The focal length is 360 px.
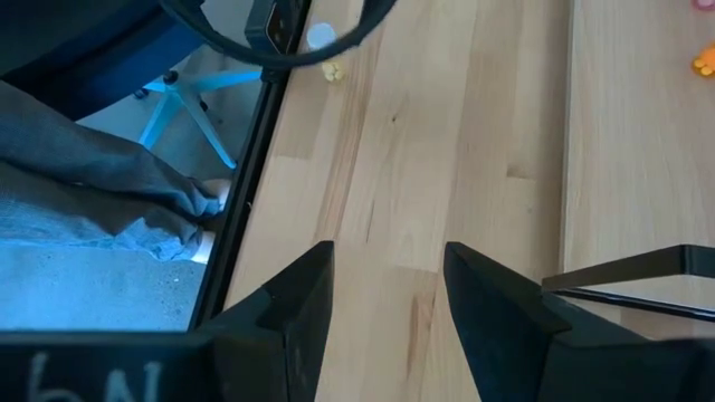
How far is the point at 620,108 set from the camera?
28.2 cm

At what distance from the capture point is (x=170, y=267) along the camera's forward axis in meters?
1.216

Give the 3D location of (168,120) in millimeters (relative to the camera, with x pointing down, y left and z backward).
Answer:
(-287, 688, -1294)

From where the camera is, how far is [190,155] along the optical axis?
4.200 ft

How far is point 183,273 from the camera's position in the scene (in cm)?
120.0

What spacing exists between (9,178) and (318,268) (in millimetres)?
857

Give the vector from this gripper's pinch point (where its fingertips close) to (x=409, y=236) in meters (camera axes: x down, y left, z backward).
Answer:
(0.015, -0.037, -0.218)

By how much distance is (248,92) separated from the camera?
1.299 meters

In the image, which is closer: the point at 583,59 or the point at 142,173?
the point at 583,59

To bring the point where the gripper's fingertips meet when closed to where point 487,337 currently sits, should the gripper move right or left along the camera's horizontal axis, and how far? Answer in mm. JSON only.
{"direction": "right", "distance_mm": 18}

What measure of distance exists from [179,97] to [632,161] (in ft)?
3.945

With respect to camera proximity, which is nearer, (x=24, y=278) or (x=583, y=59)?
(x=583, y=59)

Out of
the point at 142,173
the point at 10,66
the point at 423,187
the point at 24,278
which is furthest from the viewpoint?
the point at 24,278

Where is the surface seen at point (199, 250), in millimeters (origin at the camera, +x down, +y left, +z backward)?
(165, 505, -1142)

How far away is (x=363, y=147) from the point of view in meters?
0.362

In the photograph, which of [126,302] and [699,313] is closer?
[699,313]

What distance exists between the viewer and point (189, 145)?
1.291 metres

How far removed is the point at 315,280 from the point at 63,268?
164.6 cm

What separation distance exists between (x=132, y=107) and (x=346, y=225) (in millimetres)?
1385

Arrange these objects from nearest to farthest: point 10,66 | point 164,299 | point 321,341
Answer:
point 321,341, point 10,66, point 164,299

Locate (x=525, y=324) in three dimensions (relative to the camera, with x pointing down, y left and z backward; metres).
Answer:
(0.023, -0.031, -0.065)

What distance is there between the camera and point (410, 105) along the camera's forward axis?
0.365 m

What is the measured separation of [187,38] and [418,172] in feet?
2.587

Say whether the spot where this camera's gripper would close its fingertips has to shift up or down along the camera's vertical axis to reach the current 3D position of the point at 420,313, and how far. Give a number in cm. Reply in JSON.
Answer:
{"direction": "down", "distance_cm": 8.0}

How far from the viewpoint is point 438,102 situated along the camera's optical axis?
0.361 metres

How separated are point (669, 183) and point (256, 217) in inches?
13.71

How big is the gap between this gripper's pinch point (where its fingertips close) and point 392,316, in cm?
21.9
